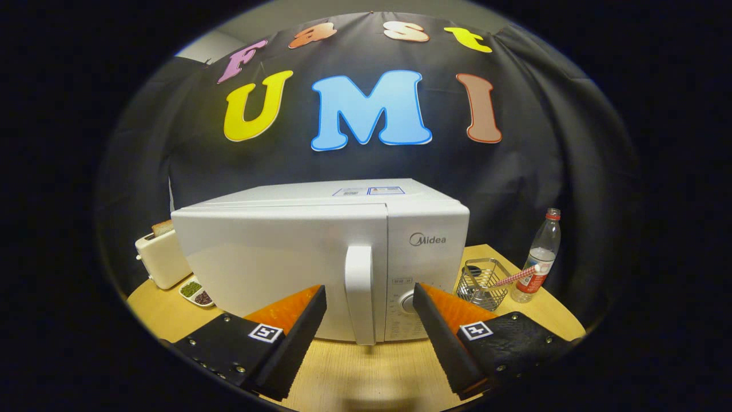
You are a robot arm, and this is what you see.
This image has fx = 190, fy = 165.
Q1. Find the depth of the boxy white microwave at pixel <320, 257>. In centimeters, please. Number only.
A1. 14.8

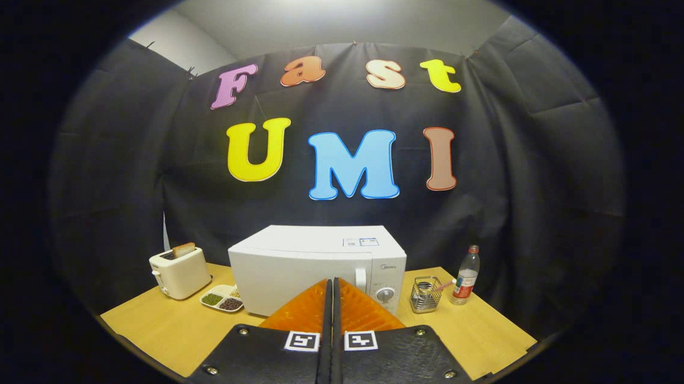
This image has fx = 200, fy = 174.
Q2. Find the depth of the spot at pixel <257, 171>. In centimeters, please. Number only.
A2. 78.0

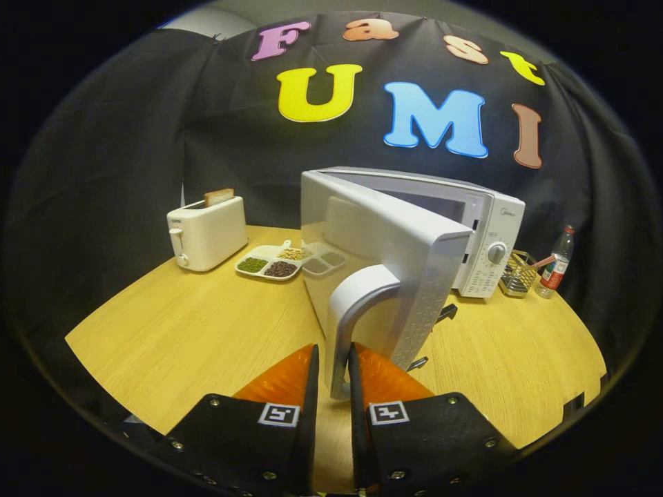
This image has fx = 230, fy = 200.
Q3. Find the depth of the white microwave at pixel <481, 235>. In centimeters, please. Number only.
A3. 33.0

